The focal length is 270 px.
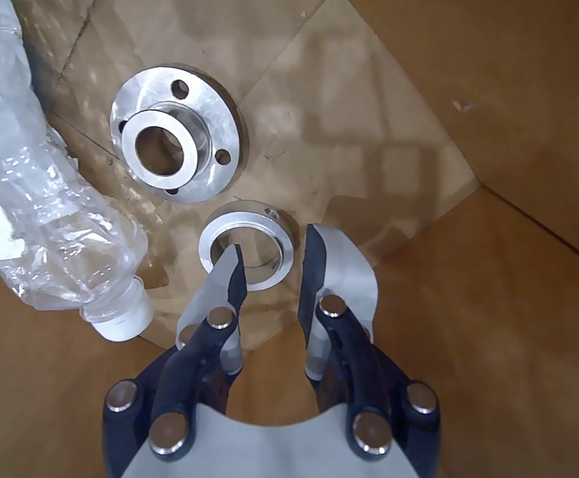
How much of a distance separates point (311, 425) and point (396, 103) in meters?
0.127

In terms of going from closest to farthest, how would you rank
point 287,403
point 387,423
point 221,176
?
point 387,423 → point 221,176 → point 287,403

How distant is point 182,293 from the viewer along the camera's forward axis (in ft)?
0.586

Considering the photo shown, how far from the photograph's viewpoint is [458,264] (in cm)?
13.5

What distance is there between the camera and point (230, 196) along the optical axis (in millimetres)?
146

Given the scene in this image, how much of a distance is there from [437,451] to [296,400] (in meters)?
0.114

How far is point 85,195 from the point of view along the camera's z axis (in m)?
0.110

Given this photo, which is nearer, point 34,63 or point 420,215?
point 34,63

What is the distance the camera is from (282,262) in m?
0.162

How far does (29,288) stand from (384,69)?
176mm

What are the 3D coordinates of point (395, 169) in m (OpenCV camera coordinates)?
(0.054, -0.034, 0.140)

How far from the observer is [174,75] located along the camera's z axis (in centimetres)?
10.7

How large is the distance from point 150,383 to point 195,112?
0.100 meters

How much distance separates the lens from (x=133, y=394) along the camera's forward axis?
0.066 m

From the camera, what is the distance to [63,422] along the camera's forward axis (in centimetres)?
14.4

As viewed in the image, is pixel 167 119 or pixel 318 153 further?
pixel 318 153

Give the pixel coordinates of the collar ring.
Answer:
[269,228]

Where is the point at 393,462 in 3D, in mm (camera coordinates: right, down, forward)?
(21, 46, 56)
